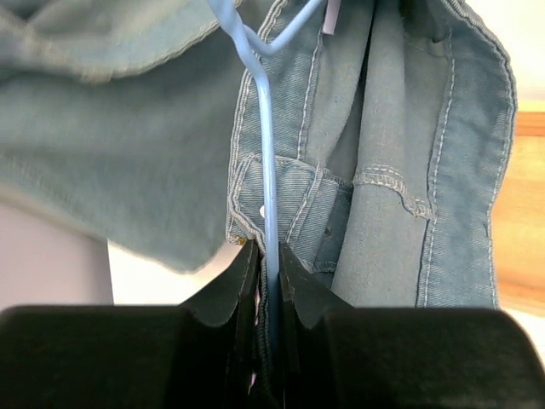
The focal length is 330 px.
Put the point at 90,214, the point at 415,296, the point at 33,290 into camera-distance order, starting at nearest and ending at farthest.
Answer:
the point at 415,296 < the point at 90,214 < the point at 33,290

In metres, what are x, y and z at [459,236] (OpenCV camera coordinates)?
(0.088, 0.014, 0.156)

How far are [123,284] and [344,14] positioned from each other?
21.87 inches

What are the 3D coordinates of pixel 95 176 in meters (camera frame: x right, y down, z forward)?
(-0.146, -0.025, 0.271)

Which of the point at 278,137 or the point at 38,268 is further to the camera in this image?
the point at 38,268

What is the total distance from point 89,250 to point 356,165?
0.602 metres

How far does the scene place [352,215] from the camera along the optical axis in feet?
0.490

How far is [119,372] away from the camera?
31 millimetres

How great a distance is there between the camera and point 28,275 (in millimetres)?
473

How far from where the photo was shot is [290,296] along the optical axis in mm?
87

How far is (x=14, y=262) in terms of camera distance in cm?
46.5

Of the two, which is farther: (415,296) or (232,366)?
(415,296)

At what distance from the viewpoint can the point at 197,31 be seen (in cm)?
22.3

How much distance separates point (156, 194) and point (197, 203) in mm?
58

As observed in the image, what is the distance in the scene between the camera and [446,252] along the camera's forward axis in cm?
15.6

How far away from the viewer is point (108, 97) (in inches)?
9.33

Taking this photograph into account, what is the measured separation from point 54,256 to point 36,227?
0.053 m

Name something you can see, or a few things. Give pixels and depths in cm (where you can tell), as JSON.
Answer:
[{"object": "waistband", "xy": [298, 200], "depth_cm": 14.4}, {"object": "wire", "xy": [266, 170]}]
